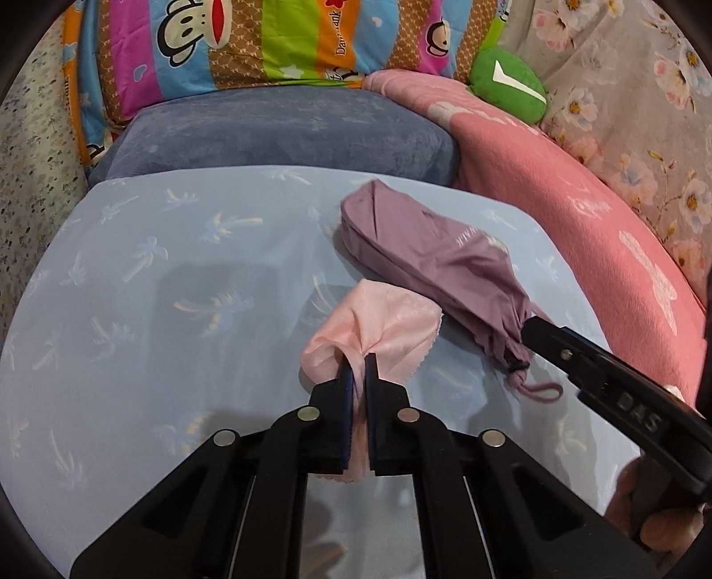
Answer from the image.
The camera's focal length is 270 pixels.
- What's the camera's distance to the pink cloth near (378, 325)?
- around 127 mm
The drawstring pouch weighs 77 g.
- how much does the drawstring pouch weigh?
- 77 g
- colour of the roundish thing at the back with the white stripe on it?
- green
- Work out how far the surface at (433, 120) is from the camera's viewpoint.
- around 555 mm
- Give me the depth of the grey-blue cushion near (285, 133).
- around 374 mm
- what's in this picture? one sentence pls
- A black gripper holds a small pink cloth over a light blue patterned surface with a purple drawstring pouch on it, and colourful fabrics and cushions are behind.
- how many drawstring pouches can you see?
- one
